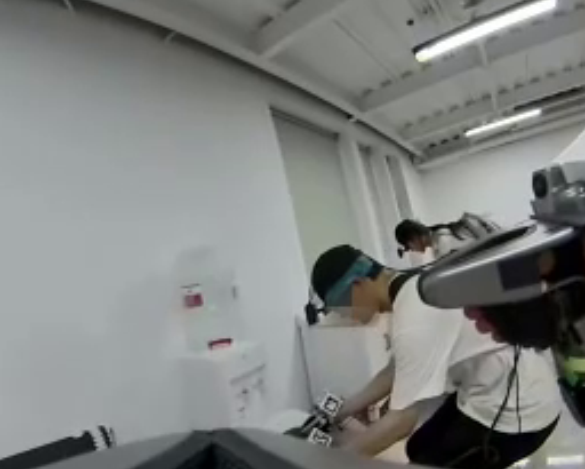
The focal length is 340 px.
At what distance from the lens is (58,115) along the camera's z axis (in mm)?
1272

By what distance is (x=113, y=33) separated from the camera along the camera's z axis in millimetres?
1644

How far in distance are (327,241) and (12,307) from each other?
270.8 centimetres

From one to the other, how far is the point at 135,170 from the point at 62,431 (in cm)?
123.0

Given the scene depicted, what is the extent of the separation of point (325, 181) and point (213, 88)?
1.64m

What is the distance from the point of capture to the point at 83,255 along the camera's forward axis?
4.052 ft

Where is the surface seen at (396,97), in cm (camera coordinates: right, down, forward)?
(119.7, -151.7, 385.5)

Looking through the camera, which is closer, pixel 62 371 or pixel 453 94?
pixel 62 371

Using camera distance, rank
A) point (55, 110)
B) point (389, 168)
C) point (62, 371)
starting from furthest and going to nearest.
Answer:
1. point (389, 168)
2. point (55, 110)
3. point (62, 371)

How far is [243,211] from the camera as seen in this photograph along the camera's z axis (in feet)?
7.02

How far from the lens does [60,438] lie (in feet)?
3.15

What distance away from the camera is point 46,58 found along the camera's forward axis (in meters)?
1.28

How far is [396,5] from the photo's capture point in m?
2.53

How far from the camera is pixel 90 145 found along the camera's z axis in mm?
1378

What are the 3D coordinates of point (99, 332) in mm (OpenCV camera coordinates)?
(-769, 404, 1210)

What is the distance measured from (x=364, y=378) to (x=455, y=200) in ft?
13.67

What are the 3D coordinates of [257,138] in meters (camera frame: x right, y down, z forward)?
(-0.239, -0.700, 2.479)

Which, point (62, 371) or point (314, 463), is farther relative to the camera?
point (62, 371)

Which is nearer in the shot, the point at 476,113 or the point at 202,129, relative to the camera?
the point at 202,129

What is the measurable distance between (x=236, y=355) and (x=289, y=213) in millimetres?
1359

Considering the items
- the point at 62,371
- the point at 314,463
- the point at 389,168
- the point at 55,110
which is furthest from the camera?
the point at 389,168

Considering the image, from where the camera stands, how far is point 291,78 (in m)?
2.90

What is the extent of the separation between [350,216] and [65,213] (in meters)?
3.08
